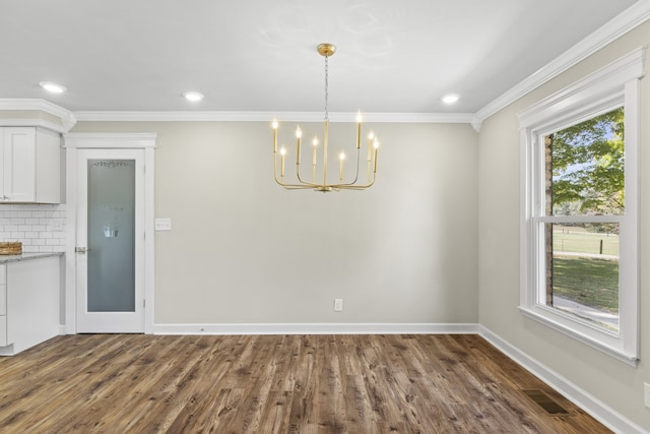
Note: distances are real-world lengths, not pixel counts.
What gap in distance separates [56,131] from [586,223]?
504cm

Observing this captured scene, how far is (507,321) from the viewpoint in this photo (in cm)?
348

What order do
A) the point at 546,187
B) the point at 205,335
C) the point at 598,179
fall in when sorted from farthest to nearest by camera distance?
1. the point at 205,335
2. the point at 546,187
3. the point at 598,179

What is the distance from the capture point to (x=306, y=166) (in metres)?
4.10

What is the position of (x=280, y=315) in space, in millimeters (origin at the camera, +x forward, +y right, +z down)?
(4066, -493, 1100)

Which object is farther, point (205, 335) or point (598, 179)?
point (205, 335)

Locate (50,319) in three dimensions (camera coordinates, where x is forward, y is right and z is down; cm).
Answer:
(388, -292, 109)

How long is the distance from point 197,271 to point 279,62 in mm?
2468

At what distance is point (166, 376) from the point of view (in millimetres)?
2973

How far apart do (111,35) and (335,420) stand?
9.39 ft

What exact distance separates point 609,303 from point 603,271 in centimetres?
21

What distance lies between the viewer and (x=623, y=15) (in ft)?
6.83

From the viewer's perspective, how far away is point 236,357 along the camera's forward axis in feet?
11.1

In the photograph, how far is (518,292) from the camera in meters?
3.29

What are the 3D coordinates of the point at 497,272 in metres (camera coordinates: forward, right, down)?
(3.69, 1.75, 0.57)

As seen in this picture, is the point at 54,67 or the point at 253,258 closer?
the point at 54,67

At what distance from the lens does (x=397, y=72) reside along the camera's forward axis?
115 inches

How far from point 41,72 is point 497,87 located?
386 cm

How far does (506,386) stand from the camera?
9.18 ft

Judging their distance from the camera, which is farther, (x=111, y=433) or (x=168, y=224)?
(x=168, y=224)

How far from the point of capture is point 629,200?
2119 mm

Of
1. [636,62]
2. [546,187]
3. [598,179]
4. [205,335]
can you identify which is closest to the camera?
[636,62]

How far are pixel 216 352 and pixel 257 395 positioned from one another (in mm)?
1021
